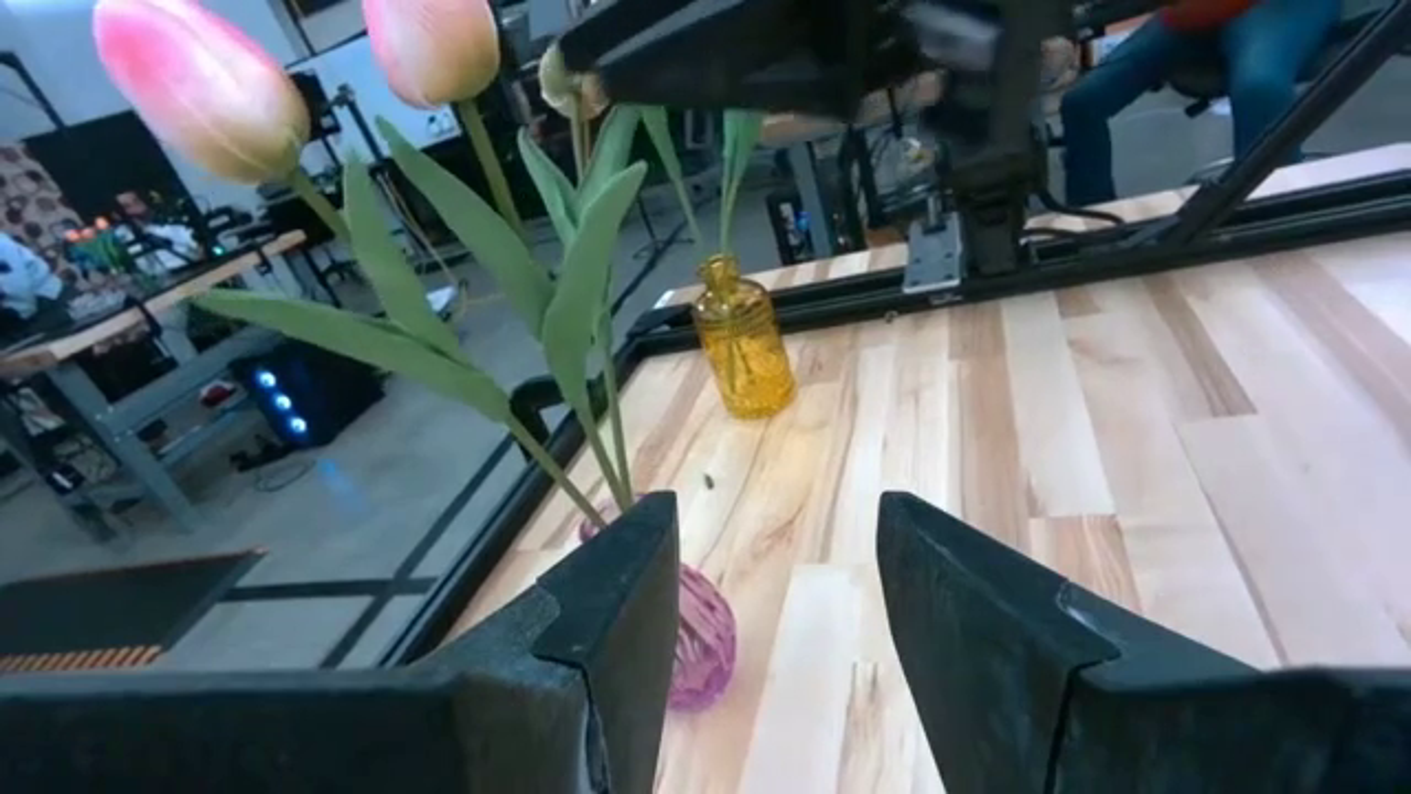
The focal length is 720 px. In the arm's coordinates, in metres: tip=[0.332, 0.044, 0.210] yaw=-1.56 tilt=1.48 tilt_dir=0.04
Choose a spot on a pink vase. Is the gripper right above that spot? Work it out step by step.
Pink vase: pixel (702, 671)
Going straight down, the gripper lands: below the image
Error right in the image ≈ -0.069 m
Error up in the image ≈ 0.161 m
Image right, in the arm's axes = (cos(yaw), sin(yaw)) = (cos(-1.56), sin(-1.56)) = (0.011, -1.000)
Image up, in the arm's axes = (-sin(yaw), cos(yaw)) = (1.000, 0.011)
Move = error right × image right + error up × image up = -0.069 × (0.011, -1.000) + 0.161 × (1.000, 0.011) = (0.160, 0.071) m
Target = tip + move = (0.332, 0.044) + (0.160, 0.071) = (0.492, 0.115) m
Length of the move = √(0.160² + 0.071²) = 0.175 m
Lined up (within 0.02 m)? 0.175 ≥ 0.02, so no
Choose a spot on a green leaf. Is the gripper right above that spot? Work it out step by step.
Green leaf: pixel (481, 230)
Going straight down, the gripper lands: below the image
Error right in the image ≈ -0.067 m
Error up in the image ≈ 0.114 m
Image right, in the arm's axes = (cos(yaw), sin(yaw)) = (cos(-1.56), sin(-1.56)) = (0.011, -1.000)
Image up, in the arm's axes = (-sin(yaw), cos(yaw)) = (1.000, 0.011)
Move = error right × image right + error up × image up = -0.067 × (0.011, -1.000) + 0.114 × (1.000, 0.011) = (0.113, 0.068) m
Target = tip + move = (0.332, 0.044) + (0.113, 0.068) = (0.445, 0.112) m
Length of the move = √(0.113² + 0.068²) = 0.132 m
Lined up (within 0.02 m)? 0.132 ≥ 0.02, so no
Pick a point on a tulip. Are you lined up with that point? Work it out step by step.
Tulip: pixel (433, 36)
Going straight down, the gripper lands: below the image
Error right in the image ≈ -0.055 m
Error up in the image ≈ 0.103 m
Image right, in the arm's axes = (cos(yaw), sin(yaw)) = (cos(-1.56), sin(-1.56)) = (0.011, -1.000)
Image up, in the arm's axes = (-sin(yaw), cos(yaw)) = (1.000, 0.011)
Move = error right × image right + error up × image up = -0.055 × (0.011, -1.000) + 0.103 × (1.000, 0.011) = (0.102, 0.056) m
Target = tip + move = (0.332, 0.044) + (0.102, 0.056) = (0.434, 0.100) m
Length of the move = √(0.102² + 0.056²) = 0.116 m
Lined up (within 0.02 m)? 0.116 ≥ 0.02, so no
